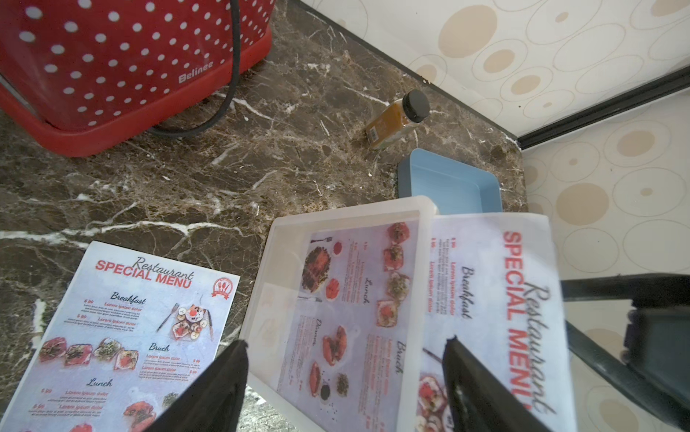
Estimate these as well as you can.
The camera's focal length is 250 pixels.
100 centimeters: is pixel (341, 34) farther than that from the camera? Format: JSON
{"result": false}
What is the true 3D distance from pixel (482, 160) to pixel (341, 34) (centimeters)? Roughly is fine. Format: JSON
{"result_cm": 43}
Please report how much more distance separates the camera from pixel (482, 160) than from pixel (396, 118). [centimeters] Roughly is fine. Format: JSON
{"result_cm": 24}
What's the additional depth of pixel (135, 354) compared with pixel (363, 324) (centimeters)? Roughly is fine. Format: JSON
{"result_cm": 6}
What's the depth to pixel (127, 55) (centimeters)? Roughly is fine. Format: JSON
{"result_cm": 18}
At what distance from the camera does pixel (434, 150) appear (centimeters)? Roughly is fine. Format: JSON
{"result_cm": 53}
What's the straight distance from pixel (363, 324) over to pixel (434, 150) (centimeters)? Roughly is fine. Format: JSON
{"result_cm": 44}
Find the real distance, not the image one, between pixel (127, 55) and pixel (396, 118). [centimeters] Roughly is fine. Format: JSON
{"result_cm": 31}
